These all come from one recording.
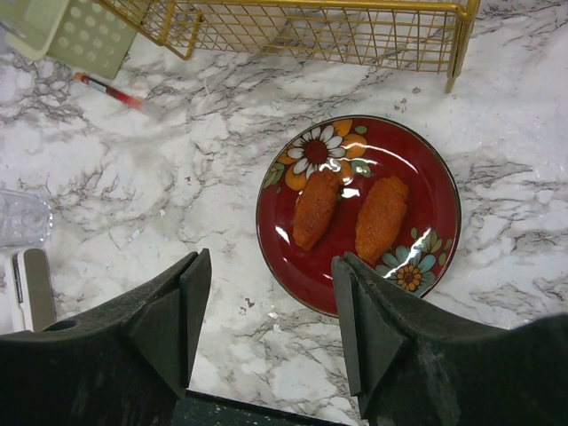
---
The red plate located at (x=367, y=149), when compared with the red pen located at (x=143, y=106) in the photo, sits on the right.
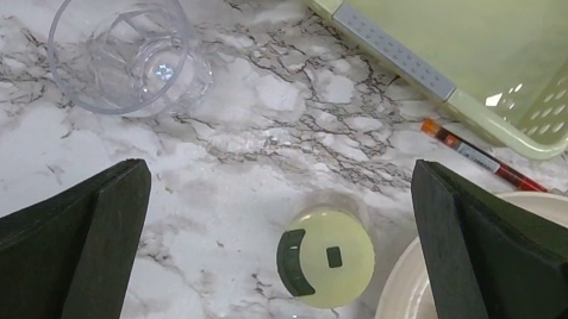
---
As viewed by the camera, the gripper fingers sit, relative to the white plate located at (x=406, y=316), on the left.
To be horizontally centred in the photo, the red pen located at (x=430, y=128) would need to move left.
